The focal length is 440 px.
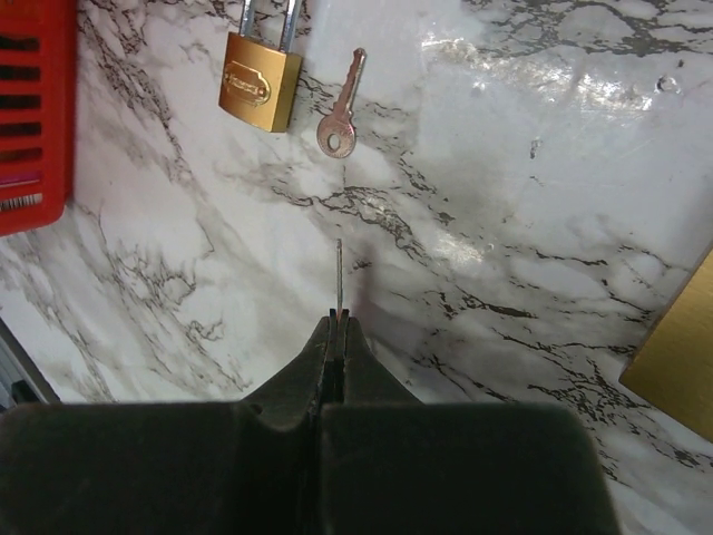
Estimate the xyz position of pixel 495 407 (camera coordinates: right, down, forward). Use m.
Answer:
(0.011, 0.011, 0.034)

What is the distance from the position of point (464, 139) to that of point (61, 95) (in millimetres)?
227

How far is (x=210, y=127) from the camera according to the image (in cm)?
18.3

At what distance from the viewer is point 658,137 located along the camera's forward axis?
0.096 meters

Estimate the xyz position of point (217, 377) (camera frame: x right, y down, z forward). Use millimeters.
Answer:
(-73, 55, 223)

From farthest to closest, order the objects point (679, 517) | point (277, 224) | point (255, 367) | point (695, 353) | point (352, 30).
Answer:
1. point (255, 367)
2. point (277, 224)
3. point (352, 30)
4. point (679, 517)
5. point (695, 353)

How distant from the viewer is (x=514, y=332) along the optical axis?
0.412 ft

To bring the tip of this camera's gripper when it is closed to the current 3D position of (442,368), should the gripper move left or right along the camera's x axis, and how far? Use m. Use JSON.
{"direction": "right", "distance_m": 0.033}

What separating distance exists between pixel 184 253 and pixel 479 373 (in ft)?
0.502

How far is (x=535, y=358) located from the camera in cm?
12.4

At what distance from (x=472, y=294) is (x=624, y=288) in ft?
0.130

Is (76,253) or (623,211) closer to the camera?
(623,211)

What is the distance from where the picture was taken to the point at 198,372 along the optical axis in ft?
0.767

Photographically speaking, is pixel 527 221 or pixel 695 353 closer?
pixel 695 353

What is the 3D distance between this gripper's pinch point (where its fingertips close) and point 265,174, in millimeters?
68

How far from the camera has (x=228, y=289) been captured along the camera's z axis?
7.90 inches

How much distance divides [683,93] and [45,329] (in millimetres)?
442

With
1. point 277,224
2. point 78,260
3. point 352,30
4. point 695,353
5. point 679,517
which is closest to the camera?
point 695,353

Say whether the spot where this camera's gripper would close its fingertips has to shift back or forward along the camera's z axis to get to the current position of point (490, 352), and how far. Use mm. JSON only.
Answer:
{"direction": "back", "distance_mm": 18}

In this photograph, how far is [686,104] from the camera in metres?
0.092

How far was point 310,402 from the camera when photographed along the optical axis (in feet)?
0.259

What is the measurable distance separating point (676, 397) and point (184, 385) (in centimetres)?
23.0

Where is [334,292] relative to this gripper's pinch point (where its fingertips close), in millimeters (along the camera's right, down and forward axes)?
(-3, -11, 14)

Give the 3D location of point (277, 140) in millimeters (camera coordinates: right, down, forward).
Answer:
(-30, -48, 162)

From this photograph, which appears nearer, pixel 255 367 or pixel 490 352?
pixel 490 352

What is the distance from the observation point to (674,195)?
9.6cm

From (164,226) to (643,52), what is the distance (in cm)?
20.6
